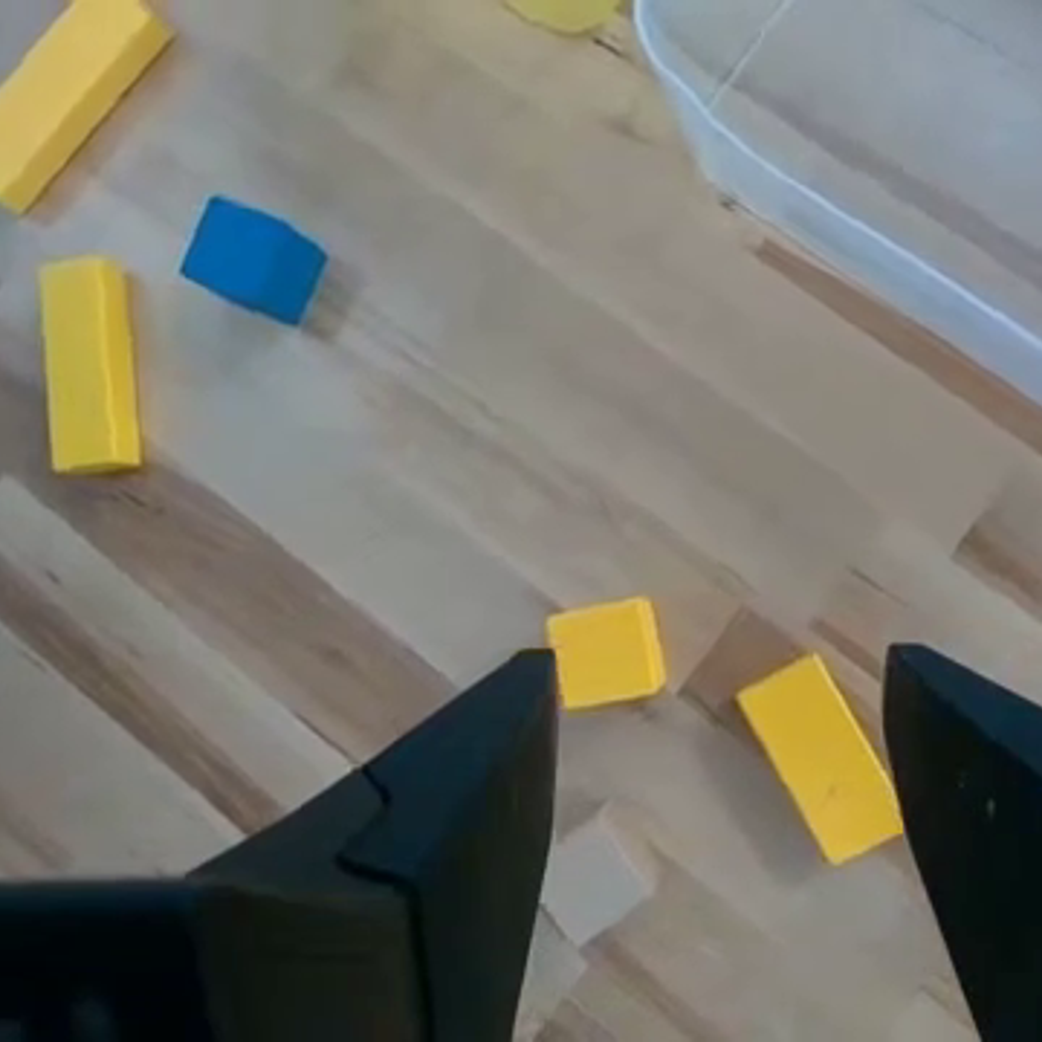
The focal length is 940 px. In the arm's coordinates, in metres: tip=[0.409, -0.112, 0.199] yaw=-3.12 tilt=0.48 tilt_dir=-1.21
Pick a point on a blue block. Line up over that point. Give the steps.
Blue block: at (256, 259)
Going straight down, the gripper lands at: (782, 635)
Gap right in the picture ≈ -0.172 m
Gap up in the picture ≈ 0.125 m
Picture right, in the arm's axes = (cos(yaw), sin(yaw)) = (cos(-3.12), sin(-3.12)) = (-1.000, -0.022)
Picture up, in the arm's axes = (-sin(yaw), cos(yaw)) = (0.022, -1.000)
Move = gap right * picture right + gap up * picture up = -0.172 * (-1.000, -0.022) + 0.125 * (0.022, -1.000) = (0.175, -0.121) m
New position = tip + move = (0.409, -0.112) + (0.175, -0.121) = (0.584, -0.233) m
Distance to move = sqrt(0.175^2 + (-0.121)^2) = 0.213 m
Lined up before the move (within 0.02 m)? 0.213 >= 0.02, so no
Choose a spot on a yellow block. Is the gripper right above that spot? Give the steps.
Yellow block: at (24, 117)
Going straight down, the gripper lands at: (782, 635)
Gap right in the picture ≈ -0.275 m
Gap up in the picture ≈ 0.188 m
Picture right, in the arm's axes = (cos(yaw), sin(yaw)) = (cos(-3.12), sin(-3.12)) = (-1.000, -0.022)
Picture up, in the arm's axes = (-sin(yaw), cos(yaw)) = (0.022, -1.000)
Move = gap right * picture right + gap up * picture up = -0.275 * (-1.000, -0.022) + 0.188 * (0.022, -1.000) = (0.279, -0.182) m
New position = tip + move = (0.409, -0.112) + (0.279, -0.182) = (0.688, -0.294) m
Distance to move = sqrt(0.279^2 + (-0.182)^2) = 0.333 m
Lined up (within 0.02 m)? 0.333 >= 0.02, so no
